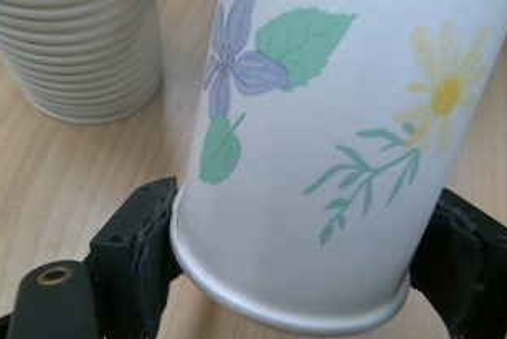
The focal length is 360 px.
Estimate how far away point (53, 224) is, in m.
0.157
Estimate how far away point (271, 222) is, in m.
0.066
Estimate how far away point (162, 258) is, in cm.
8.8
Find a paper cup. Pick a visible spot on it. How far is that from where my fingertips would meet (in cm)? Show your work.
Where the fingertips would meet: at (284, 205), depth ≈ 11.2 cm
Paper cup: at (344, 85), depth ≈ 5.6 cm
Ahead = object depth - fingertip depth = 5.6 - 11.2 = -5.6 cm
Right of the fingertips ≈ 0.4 cm
Down from the fingertips ≈ -2.0 cm
Distance = √(ahead² + right² + down²) = √((-5.6)² + 0.4² + (-2.0)²) = 6.0 cm
